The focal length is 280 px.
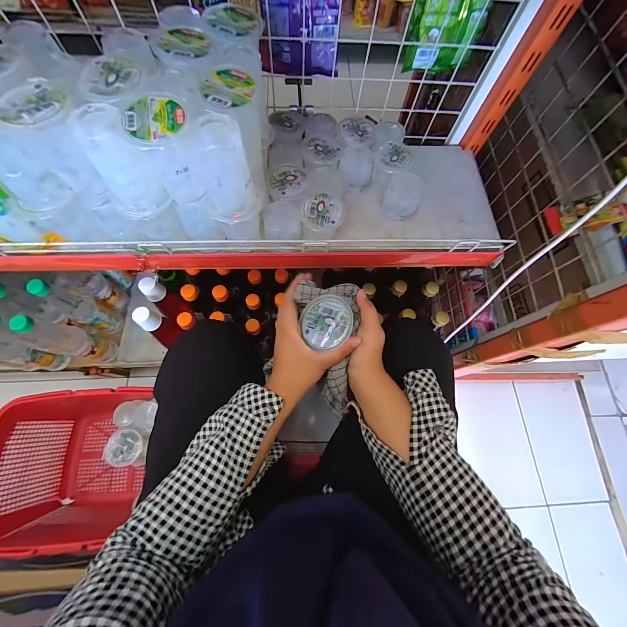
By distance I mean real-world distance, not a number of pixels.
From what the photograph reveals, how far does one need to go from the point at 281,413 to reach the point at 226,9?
0.503 metres

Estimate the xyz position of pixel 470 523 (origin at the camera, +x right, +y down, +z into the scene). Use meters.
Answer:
(0.154, 0.205, 0.275)

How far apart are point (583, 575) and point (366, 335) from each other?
1083 millimetres

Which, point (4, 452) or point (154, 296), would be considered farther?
point (4, 452)

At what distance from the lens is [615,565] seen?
29.87 inches

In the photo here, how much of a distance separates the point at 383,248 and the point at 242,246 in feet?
0.735

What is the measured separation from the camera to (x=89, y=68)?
0.287 metres

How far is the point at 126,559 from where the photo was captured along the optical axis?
9.96 inches

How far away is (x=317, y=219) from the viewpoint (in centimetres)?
42.0

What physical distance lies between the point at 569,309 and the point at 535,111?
35.3cm

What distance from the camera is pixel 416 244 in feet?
1.473

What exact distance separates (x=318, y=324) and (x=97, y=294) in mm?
616

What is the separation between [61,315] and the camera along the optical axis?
2.108ft

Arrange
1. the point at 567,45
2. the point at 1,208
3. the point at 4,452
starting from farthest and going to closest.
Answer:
the point at 4,452 → the point at 567,45 → the point at 1,208

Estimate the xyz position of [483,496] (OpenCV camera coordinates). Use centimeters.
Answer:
(17.4, 18.8, 28.9)

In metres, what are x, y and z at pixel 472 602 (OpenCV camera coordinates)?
(0.143, 0.260, 0.253)

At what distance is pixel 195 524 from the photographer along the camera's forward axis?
28.3 cm

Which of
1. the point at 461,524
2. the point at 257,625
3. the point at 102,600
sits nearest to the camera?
the point at 257,625

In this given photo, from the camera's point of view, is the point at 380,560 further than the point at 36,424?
No

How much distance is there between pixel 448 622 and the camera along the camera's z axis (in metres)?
0.181

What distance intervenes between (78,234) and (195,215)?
0.557ft

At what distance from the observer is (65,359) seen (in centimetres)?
72.4

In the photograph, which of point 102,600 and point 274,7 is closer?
point 102,600
